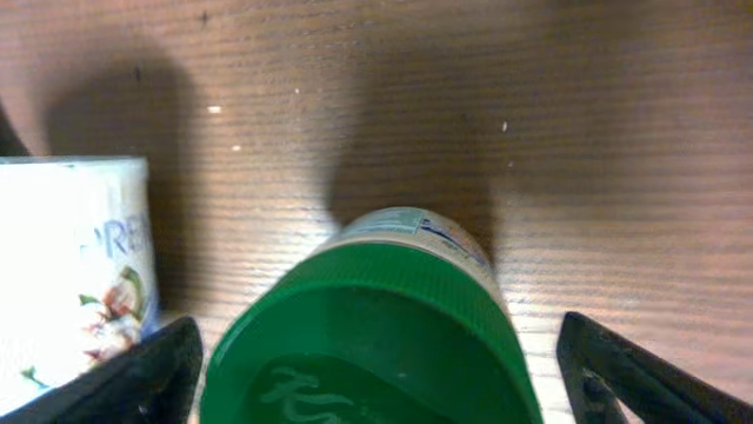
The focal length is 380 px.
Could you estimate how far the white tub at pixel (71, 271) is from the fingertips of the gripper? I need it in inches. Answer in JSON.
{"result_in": 3.7}
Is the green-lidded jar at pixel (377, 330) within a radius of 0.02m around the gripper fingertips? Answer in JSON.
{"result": false}
